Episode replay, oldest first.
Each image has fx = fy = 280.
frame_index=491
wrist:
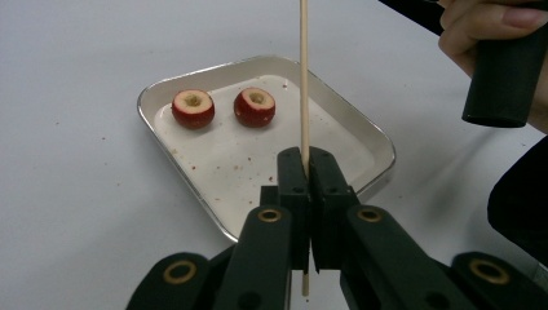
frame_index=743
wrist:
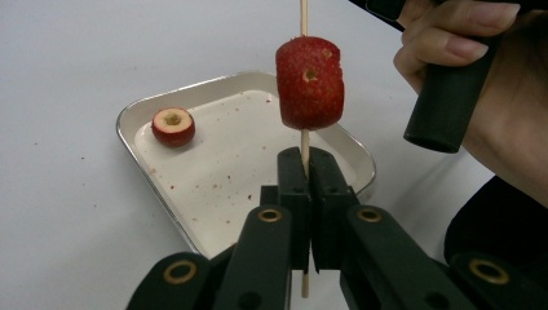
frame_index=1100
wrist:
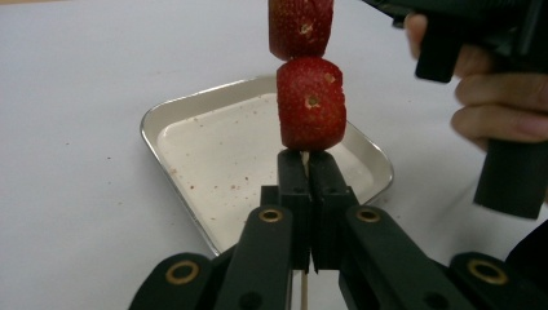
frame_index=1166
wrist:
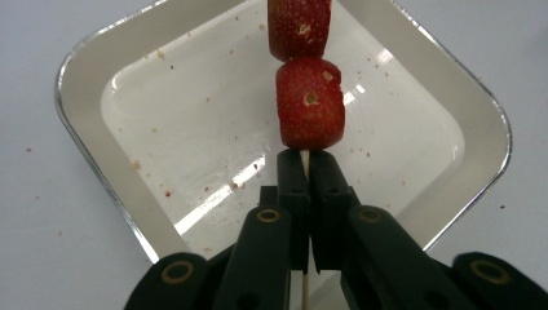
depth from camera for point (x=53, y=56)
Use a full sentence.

The range from the camera to point (x=53, y=56) is 5.2 inches.

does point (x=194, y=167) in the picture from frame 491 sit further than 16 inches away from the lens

nope

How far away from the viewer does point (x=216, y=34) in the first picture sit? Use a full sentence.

By my estimate, point (x=216, y=34) in the first picture is 11.9 inches from the camera.

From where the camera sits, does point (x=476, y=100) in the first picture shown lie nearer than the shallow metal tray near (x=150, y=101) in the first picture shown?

yep

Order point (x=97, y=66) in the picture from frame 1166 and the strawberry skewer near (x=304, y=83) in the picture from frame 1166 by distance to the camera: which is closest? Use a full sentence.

Measured from the camera, the closer of point (x=97, y=66) in the picture from frame 1166 and the strawberry skewer near (x=304, y=83) in the picture from frame 1166 is the strawberry skewer near (x=304, y=83) in the picture from frame 1166.

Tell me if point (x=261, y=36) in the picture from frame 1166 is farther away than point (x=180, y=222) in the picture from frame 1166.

yep

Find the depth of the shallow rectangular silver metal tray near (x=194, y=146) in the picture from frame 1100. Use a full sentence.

In camera coordinates, the shallow rectangular silver metal tray near (x=194, y=146) in the picture from frame 1100 has a depth of 8.4 inches.

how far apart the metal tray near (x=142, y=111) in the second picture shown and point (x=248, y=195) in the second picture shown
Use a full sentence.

The 3D distance between the metal tray near (x=142, y=111) in the second picture shown and point (x=248, y=195) in the second picture shown comes to 4.0 inches.

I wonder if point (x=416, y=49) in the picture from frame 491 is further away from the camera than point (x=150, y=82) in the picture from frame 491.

yep

